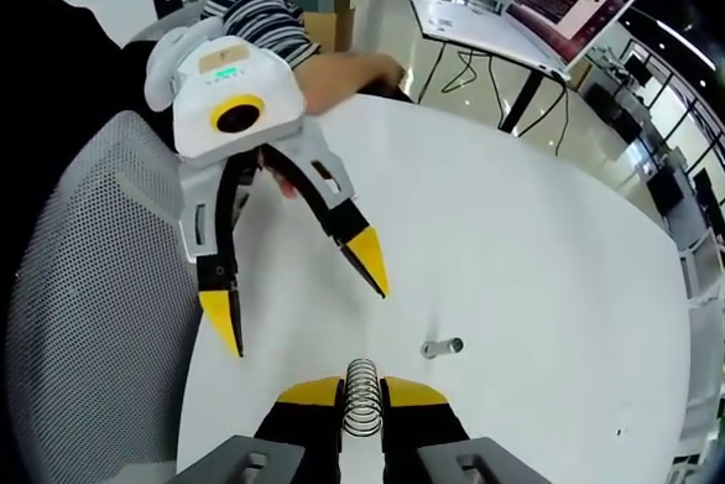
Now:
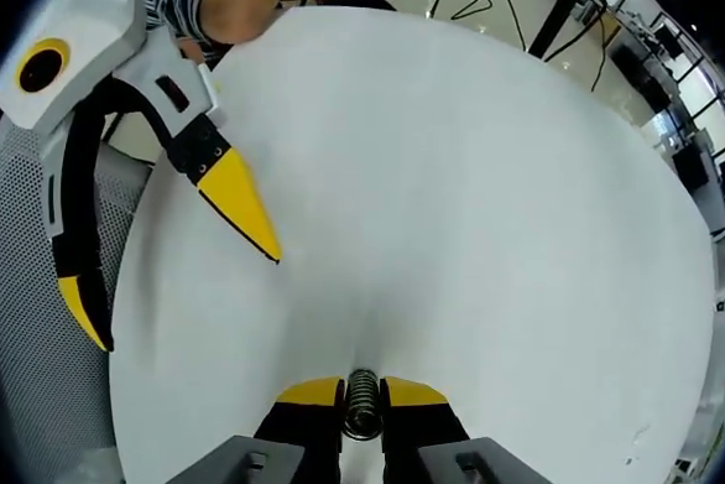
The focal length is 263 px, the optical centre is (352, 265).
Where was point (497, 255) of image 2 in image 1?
[483, 279]
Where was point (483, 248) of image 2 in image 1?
[474, 276]
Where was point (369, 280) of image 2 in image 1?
[412, 296]
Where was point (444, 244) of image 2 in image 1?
[452, 274]
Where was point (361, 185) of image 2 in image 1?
[402, 240]
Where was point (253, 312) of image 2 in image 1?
[340, 317]
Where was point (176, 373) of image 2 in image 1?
[273, 366]
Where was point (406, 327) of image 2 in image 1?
[435, 322]
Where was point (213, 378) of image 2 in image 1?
[308, 366]
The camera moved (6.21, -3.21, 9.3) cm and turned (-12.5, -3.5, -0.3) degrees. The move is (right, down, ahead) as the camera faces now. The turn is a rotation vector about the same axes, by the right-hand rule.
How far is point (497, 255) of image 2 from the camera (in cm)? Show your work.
Same point in image 1: (483, 279)
Lens distortion: too large to triangulate
Depth by eye ≈ 14.8 cm
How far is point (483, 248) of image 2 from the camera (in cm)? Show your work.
Same point in image 1: (474, 276)
Lens distortion: too large to triangulate
Depth by eye ≈ 14.9 cm
